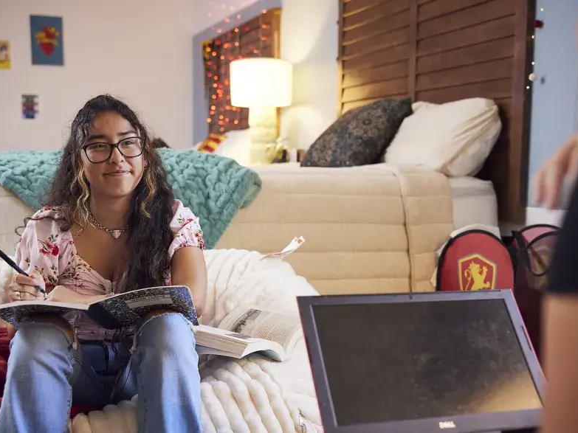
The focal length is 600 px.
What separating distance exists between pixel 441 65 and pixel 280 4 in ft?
5.60

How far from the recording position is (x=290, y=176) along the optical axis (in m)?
2.20

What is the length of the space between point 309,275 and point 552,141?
95cm

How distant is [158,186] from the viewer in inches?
56.1

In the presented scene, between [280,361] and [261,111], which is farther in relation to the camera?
[261,111]

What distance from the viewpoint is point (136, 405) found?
1.09 m

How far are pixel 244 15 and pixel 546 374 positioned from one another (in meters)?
4.45

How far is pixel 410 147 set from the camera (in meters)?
2.44

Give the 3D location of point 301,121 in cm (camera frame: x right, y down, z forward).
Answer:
(8, -61, 382)

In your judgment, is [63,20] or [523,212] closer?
[523,212]

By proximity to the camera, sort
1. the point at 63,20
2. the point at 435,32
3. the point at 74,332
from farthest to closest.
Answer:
the point at 63,20
the point at 435,32
the point at 74,332

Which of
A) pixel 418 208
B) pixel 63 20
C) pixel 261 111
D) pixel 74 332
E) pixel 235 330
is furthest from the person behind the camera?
pixel 63 20

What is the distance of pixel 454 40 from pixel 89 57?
3.60 m

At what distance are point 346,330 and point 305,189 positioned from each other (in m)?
1.34

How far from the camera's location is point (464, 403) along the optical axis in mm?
817

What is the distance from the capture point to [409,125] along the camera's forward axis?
255cm

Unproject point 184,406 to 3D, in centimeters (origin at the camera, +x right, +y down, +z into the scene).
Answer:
(-19, 34, 106)

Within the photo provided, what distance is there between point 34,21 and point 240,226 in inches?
149

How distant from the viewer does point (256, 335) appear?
146 cm

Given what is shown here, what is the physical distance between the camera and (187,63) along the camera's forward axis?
5532 mm

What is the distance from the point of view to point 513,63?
7.37ft

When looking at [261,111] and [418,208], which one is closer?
[418,208]

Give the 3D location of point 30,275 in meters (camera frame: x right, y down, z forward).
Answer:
(-0.53, 0.12, 1.22)
